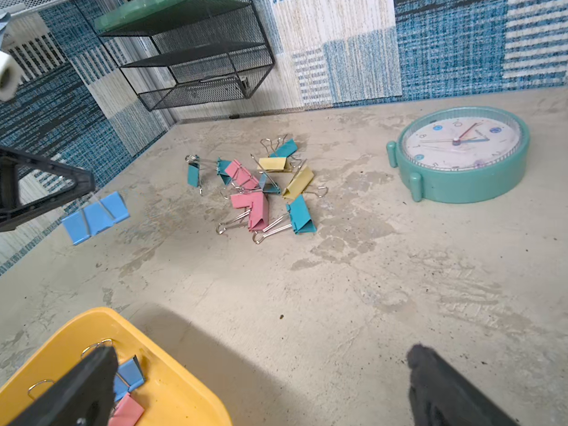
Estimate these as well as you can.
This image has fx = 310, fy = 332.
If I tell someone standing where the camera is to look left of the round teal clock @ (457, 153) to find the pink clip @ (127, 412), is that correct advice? yes
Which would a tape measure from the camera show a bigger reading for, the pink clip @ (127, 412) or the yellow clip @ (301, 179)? the yellow clip
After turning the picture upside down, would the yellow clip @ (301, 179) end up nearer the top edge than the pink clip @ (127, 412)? no
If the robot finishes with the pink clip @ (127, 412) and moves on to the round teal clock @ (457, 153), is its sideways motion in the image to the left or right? right
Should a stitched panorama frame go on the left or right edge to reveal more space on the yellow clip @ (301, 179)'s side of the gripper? right
